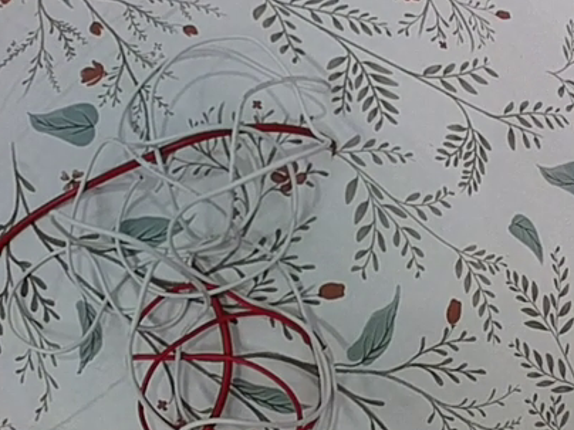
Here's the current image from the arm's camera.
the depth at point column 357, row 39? 20.5 cm
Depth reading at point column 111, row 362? 16.8 cm
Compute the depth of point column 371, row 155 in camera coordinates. 19.3 cm
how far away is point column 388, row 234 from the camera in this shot 18.7 cm
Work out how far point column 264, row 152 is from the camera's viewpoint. 19.0 cm
